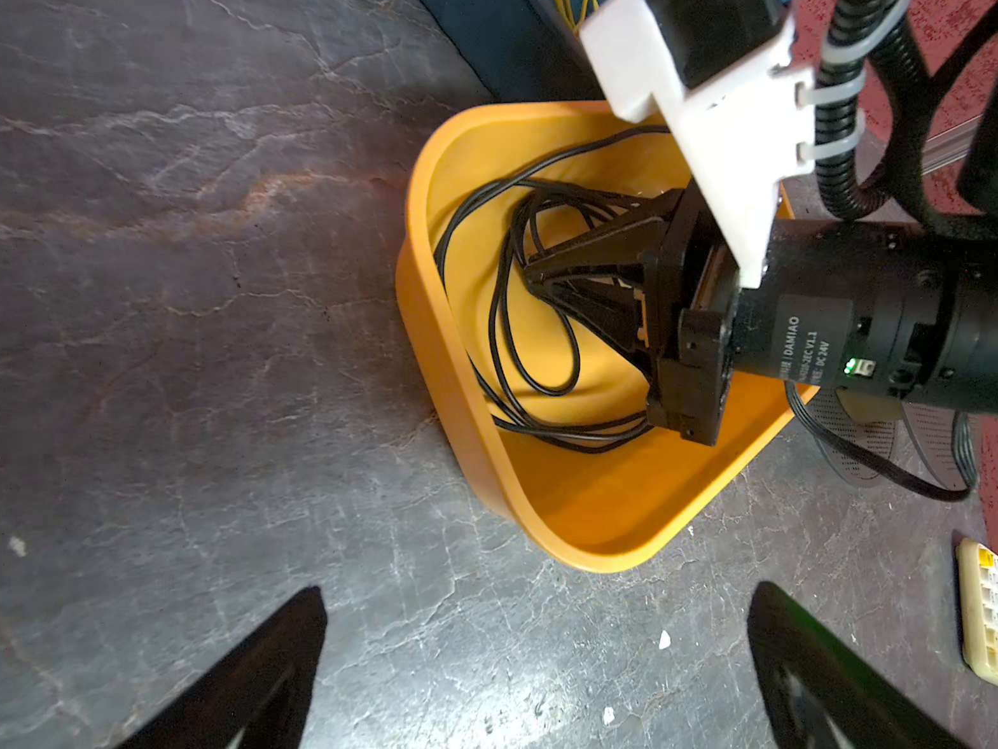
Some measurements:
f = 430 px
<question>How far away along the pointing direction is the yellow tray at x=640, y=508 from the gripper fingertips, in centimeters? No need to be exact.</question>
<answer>7 centimeters</answer>
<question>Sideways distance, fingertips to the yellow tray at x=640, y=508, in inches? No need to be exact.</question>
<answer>2 inches to the right</answer>
